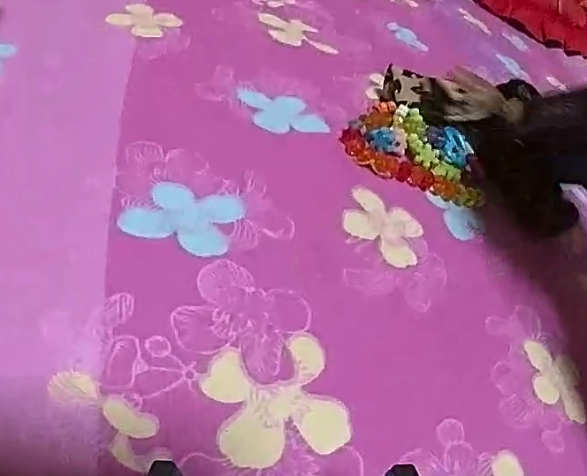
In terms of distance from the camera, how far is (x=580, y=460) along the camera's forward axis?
7.29 inches

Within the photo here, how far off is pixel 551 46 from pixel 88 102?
0.617 m

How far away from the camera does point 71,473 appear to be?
11.7 cm

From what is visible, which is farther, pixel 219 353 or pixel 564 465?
pixel 564 465

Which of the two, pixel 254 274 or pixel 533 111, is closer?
pixel 254 274

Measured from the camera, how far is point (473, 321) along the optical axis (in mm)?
211

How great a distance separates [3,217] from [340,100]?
0.605ft

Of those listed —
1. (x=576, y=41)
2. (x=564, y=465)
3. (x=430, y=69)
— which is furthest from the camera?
(x=576, y=41)

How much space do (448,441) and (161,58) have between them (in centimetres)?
21.1

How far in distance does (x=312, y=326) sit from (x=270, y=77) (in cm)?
15.0

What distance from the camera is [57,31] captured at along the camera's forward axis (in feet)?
0.788

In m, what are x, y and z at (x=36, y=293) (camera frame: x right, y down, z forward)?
(-0.075, 0.014, 0.146)

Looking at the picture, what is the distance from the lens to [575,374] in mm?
218

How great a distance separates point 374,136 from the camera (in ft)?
0.845

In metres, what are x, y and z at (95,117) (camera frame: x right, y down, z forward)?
(-0.078, -0.051, 0.206)

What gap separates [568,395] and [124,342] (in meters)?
0.182

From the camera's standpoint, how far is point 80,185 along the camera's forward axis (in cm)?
18.0

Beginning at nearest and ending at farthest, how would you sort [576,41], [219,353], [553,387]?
[219,353], [553,387], [576,41]

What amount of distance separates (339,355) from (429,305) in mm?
52

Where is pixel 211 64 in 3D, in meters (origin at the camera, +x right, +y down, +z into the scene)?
(-0.040, -0.088, 0.263)

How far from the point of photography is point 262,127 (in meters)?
0.241

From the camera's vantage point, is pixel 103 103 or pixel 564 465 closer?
pixel 564 465

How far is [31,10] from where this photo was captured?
248mm
